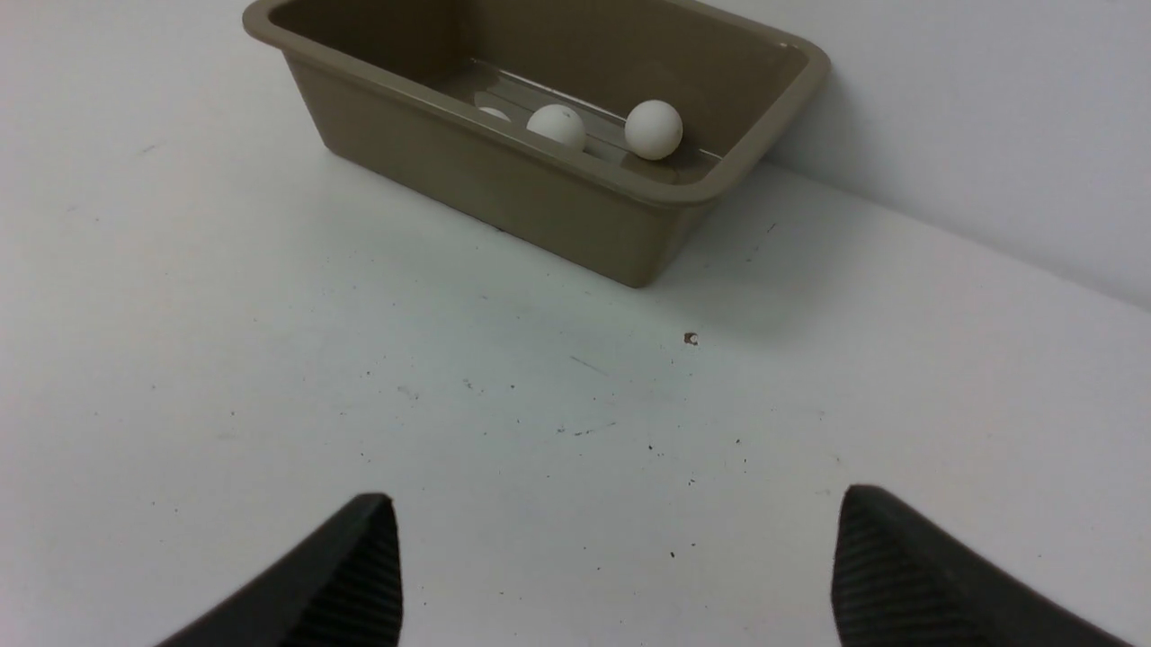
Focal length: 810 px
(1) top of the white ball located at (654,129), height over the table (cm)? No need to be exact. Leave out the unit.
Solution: 4
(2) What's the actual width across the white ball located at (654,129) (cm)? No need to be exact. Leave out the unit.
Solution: 4
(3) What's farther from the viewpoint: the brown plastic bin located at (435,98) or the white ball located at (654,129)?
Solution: white ball
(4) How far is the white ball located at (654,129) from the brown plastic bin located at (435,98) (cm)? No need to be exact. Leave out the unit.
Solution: 18
